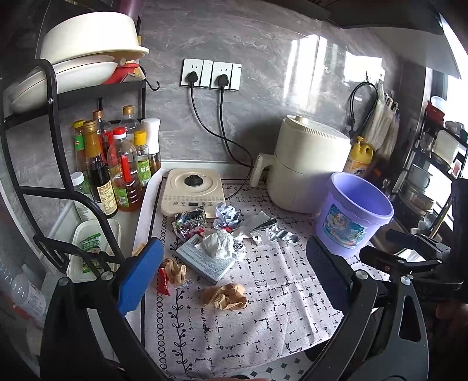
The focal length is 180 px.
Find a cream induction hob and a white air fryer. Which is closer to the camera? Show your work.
Cream induction hob: pixel (190, 190), depth ≈ 49.9 cm
White air fryer: pixel (307, 167), depth ≈ 43.3 cm
Depths: 43.3 < 49.9
Closer: white air fryer
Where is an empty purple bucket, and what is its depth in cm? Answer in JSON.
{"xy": [354, 214], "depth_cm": 30.9}
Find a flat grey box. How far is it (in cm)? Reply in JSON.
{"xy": [205, 259], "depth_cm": 32.4}
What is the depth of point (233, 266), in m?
0.348
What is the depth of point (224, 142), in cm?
59.0
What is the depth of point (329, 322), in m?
0.239
